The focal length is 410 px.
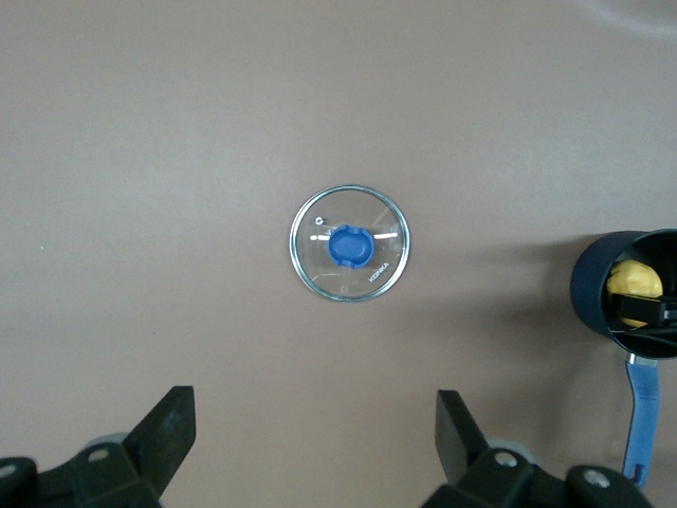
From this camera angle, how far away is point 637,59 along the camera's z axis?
0.572 meters

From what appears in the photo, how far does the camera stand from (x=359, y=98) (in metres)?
0.581

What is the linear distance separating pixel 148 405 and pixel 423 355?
43.0 cm

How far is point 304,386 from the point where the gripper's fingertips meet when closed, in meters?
0.481

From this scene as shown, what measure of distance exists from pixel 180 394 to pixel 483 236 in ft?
1.753

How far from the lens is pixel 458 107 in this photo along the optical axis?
0.581m

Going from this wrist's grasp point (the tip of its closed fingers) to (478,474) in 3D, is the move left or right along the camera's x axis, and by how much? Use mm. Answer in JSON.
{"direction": "right", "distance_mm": 44}

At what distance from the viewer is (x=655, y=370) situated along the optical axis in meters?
0.540

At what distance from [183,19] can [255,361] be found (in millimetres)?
503

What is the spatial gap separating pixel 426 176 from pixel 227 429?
48.7 cm

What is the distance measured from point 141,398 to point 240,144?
16.35 inches

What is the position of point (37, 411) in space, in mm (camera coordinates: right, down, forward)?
(-472, 237, 631)

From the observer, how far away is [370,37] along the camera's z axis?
0.572m

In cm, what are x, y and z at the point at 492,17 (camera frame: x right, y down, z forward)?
(21.1, -33.7, 56.9)

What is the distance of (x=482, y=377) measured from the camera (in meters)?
0.620

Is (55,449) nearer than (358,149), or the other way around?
(358,149)

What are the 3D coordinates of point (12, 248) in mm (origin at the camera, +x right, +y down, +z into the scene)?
(-491, -15, 605)

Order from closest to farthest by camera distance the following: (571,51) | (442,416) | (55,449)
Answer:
1. (442,416)
2. (571,51)
3. (55,449)

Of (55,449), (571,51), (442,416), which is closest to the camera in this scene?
(442,416)

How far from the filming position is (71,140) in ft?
1.931

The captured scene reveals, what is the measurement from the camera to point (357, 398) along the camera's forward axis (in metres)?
0.625

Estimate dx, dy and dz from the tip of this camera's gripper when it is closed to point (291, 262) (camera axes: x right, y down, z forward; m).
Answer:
(-0.064, -0.056, 0.441)

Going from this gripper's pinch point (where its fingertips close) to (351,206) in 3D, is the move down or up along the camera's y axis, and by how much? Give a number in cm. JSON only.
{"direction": "up", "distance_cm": 13.7}

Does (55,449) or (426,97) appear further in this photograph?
(55,449)

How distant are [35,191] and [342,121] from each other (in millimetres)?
461

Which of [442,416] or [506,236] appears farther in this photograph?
[506,236]

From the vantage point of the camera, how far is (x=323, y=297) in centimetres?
61.0
